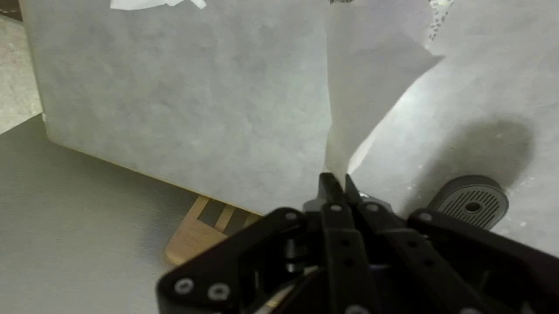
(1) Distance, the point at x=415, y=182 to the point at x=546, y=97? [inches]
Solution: About 9.3 in.
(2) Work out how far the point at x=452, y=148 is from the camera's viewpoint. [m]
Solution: Roughly 0.555 m from the viewpoint.
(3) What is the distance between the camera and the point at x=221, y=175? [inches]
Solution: It's about 28.0 in away.
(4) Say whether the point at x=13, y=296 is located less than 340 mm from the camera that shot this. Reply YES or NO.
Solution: NO.
